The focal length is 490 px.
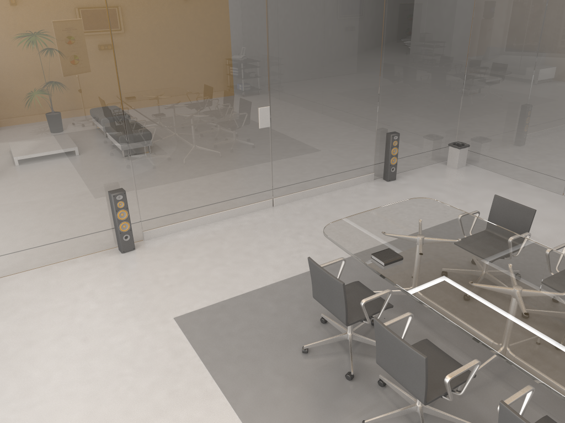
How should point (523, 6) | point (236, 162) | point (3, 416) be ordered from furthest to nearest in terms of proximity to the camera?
point (523, 6) > point (236, 162) > point (3, 416)

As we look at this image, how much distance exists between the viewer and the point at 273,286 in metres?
4.70

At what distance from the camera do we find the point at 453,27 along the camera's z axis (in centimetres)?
695

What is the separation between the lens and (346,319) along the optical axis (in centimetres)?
346

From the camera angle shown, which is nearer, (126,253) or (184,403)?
(184,403)

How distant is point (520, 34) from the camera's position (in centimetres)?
654

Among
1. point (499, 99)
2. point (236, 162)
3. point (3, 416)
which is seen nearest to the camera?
point (3, 416)

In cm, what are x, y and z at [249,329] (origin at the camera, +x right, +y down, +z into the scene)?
(-28, 99, 413)

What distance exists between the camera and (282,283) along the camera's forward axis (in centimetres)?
475

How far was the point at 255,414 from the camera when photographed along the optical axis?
3.31 metres

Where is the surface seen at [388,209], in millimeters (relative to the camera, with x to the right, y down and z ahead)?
(983, -23, 4551)

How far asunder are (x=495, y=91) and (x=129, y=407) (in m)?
6.34

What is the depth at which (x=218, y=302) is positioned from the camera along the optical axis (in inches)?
176

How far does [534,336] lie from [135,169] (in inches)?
160

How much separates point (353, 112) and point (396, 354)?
14.0 ft

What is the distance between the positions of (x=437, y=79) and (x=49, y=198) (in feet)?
17.8

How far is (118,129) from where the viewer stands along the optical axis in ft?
16.5

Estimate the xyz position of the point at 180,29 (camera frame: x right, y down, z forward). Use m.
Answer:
(-1.04, -1.86, 4.99)

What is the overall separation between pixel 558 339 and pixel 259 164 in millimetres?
3948

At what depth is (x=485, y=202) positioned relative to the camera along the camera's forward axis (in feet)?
21.0

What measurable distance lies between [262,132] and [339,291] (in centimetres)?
303

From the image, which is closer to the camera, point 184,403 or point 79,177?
point 184,403

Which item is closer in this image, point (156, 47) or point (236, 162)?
point (156, 47)
